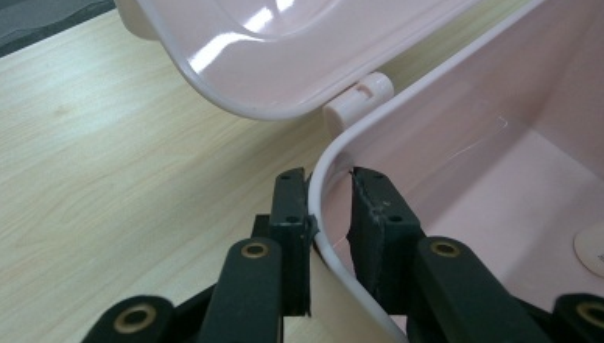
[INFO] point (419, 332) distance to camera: 6.8 cm
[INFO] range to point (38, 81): 26.3 cm
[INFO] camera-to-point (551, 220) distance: 21.6 cm
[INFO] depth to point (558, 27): 18.6 cm
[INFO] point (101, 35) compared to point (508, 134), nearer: point (508, 134)
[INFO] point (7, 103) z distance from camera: 25.2 cm
